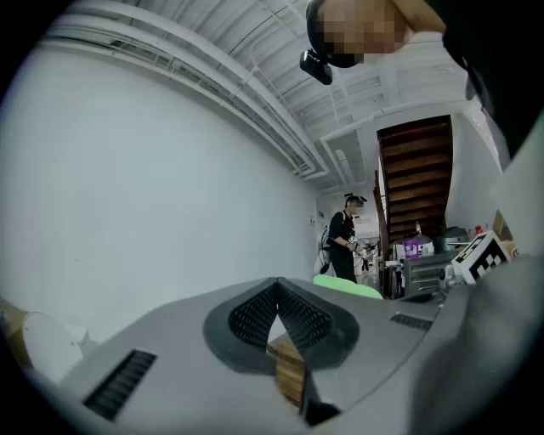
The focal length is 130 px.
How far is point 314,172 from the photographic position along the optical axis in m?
2.168

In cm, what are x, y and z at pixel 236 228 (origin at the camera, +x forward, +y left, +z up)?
(110.0, 32.6, -11.2)

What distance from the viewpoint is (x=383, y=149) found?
1.384m

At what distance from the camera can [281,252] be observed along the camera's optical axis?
4.978ft

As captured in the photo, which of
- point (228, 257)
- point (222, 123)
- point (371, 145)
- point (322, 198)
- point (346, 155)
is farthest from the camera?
point (322, 198)

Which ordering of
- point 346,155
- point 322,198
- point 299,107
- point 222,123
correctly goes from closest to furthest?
point 222,123
point 299,107
point 346,155
point 322,198

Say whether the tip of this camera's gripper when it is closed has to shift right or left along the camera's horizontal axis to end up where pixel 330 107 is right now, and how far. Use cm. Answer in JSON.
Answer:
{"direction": "right", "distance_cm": 71.5}

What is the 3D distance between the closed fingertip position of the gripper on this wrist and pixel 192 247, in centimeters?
90.1

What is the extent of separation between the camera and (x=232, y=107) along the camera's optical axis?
1034 mm

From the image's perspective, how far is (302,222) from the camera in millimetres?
2034

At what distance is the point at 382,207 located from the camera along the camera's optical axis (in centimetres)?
245.6

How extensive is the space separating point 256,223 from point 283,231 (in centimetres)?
46.4

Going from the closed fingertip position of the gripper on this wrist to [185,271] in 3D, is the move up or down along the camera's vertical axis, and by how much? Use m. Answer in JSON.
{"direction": "down", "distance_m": 0.316}

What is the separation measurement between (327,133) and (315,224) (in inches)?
63.81

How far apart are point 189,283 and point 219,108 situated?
172.1 centimetres

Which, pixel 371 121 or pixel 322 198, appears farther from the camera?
pixel 322 198

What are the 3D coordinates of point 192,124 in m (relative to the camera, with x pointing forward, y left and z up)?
(0.881, 0.721, 0.818)

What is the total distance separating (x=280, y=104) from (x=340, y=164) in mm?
1427

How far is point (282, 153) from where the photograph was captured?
5.480 ft

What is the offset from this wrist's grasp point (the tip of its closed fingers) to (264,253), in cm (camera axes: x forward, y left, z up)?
(119.3, 10.1, -33.7)

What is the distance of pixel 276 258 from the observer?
56.10 inches

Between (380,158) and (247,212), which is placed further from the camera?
(380,158)

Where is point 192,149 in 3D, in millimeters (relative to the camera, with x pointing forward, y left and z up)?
(877, 665, 552)

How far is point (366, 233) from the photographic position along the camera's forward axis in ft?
11.646

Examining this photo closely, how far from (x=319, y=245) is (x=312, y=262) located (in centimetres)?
46.8

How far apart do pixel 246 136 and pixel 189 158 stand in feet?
2.701
